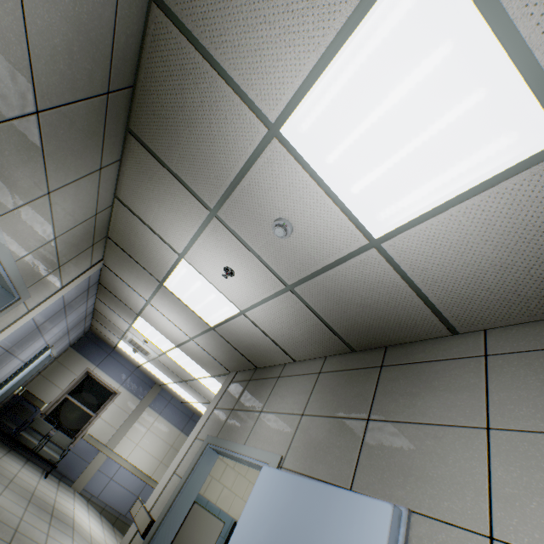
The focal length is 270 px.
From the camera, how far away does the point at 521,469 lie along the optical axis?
1.28m

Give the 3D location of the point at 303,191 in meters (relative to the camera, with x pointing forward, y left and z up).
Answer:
(1.89, -0.22, 0.56)

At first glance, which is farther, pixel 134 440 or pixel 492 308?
pixel 134 440

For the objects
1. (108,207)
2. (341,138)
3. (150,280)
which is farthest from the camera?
(150,280)

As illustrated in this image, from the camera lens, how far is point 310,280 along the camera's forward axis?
2.44m

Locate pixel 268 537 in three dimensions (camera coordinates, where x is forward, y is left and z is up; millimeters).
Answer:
(1846, 26, -1802)

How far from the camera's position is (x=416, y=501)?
1.50 meters

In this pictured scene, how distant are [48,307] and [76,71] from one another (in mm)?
3935

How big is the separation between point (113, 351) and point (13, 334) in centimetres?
588

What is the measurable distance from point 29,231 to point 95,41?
170 centimetres

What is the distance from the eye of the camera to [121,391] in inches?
356

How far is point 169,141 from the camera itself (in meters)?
2.17

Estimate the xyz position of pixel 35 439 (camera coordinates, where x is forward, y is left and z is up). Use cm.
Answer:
(714, 621, -438)

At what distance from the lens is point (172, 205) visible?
8.80 ft

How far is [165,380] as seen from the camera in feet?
28.2

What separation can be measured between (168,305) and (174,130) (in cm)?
300

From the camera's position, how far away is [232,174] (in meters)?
2.09

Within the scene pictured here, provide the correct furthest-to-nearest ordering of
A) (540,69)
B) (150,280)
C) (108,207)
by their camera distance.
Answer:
(150,280) → (108,207) → (540,69)

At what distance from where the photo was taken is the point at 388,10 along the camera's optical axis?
1145mm

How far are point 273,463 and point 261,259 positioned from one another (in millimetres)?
1887

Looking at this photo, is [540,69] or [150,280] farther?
[150,280]

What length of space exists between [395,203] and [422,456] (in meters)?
1.54

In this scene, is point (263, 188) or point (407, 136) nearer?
point (407, 136)
